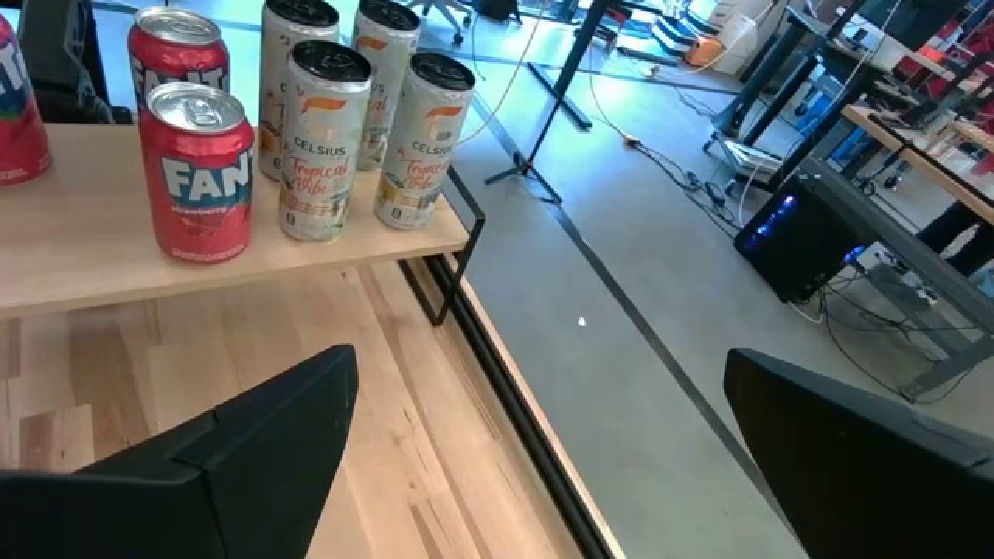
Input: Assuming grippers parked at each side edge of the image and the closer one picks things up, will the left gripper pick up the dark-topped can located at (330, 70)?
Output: yes
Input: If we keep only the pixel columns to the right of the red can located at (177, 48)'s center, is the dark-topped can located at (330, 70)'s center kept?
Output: yes
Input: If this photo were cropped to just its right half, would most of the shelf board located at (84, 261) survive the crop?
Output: no
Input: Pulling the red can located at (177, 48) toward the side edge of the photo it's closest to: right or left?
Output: left
